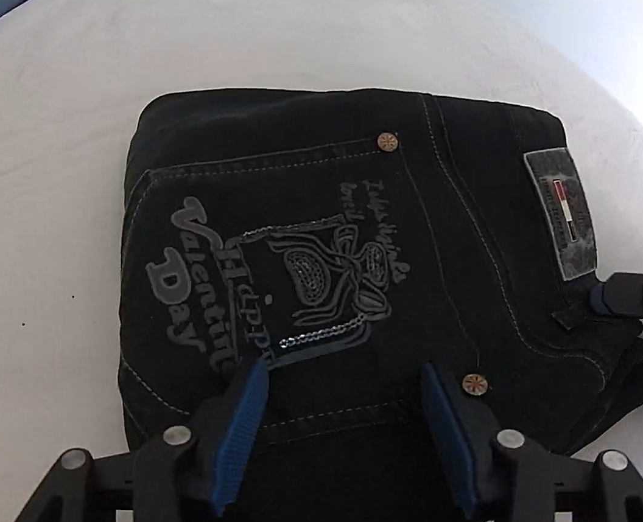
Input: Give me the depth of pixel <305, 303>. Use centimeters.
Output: about 14.9 cm
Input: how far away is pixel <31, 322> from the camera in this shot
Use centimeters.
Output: about 15.6 cm
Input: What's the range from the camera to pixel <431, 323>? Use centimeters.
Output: about 15.6 cm
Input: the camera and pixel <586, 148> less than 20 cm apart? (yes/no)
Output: no
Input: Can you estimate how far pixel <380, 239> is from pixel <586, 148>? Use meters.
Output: about 0.300 m
